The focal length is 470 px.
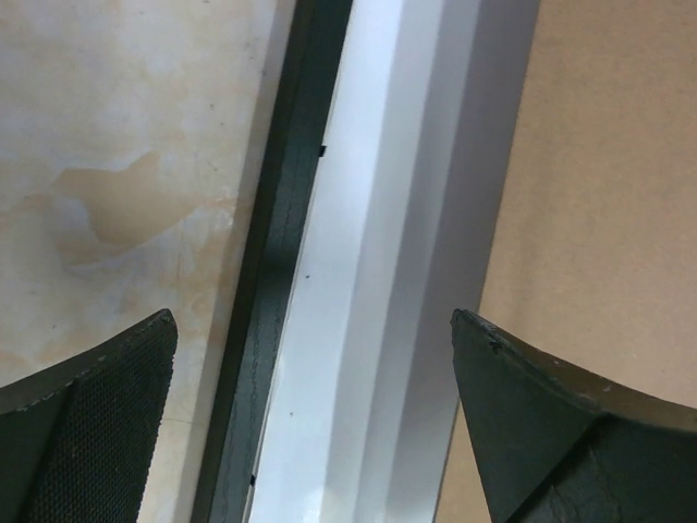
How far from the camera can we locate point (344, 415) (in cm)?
21.7

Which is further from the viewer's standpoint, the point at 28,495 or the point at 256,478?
the point at 256,478

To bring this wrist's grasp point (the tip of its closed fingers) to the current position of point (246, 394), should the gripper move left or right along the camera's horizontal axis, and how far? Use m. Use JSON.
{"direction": "left", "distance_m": 0.028}

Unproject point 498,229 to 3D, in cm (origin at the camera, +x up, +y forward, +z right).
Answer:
(1.5, 21.9, 6.7)

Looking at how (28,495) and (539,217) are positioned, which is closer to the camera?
(28,495)

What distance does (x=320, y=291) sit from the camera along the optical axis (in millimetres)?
198

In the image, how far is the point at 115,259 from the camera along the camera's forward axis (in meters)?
0.148

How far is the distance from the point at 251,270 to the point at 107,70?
0.264 ft

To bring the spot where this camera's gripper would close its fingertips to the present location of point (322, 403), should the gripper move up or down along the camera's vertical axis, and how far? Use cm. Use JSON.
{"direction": "down", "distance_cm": 4.5}

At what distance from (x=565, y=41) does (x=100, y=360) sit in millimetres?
218

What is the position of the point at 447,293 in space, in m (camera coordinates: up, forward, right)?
(-0.014, 0.215, 0.044)

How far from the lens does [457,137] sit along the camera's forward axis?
0.669 feet

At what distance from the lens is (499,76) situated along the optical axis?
206mm

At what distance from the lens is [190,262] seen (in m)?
0.163

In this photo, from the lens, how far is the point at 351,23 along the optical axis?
7.05 inches

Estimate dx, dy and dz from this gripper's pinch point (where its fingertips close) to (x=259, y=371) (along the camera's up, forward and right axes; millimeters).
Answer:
(-23, 30, -23)

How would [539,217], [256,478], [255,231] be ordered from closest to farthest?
1. [255,231]
2. [256,478]
3. [539,217]

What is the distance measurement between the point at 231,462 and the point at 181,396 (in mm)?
34

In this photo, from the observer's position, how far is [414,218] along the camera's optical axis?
0.667 ft

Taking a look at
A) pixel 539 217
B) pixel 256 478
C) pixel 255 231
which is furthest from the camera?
pixel 539 217

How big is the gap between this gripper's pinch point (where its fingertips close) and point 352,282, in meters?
0.060

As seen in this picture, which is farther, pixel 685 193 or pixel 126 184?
pixel 685 193

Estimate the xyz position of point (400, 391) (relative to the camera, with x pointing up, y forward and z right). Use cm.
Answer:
(-5.9, 21.5, 2.3)

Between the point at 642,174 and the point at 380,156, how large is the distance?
11.9 cm

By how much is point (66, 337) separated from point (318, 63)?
128 millimetres

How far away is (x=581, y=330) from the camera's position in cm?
22.2

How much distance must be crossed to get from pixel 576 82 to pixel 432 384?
0.485 ft
